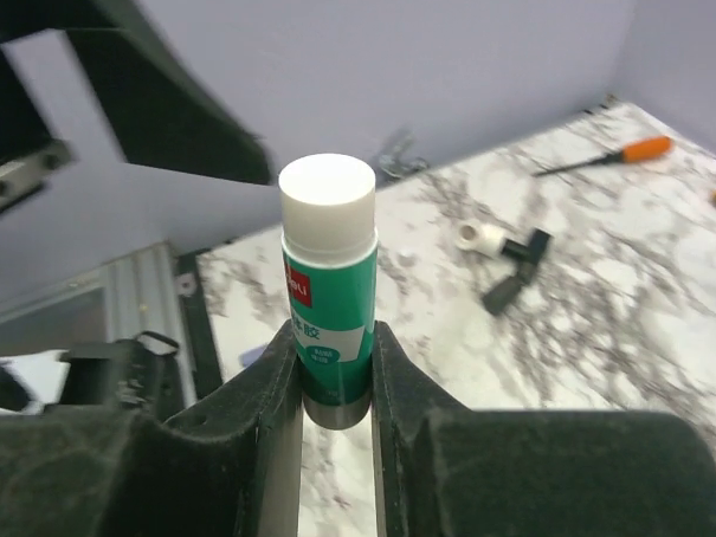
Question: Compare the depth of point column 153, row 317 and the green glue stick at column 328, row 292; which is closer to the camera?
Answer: green glue stick at column 328, row 292

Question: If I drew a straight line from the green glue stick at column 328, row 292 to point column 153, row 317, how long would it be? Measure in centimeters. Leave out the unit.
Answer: 54.3

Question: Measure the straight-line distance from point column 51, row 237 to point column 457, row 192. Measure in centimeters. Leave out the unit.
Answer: 53.2

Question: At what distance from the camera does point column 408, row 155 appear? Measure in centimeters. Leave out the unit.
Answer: 70.1

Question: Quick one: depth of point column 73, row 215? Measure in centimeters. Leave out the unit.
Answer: 57.6

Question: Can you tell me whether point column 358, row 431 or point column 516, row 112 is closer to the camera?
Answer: point column 358, row 431

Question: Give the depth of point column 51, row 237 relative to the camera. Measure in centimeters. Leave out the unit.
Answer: 58.2

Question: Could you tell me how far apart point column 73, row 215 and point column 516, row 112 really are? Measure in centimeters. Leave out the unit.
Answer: 64.9

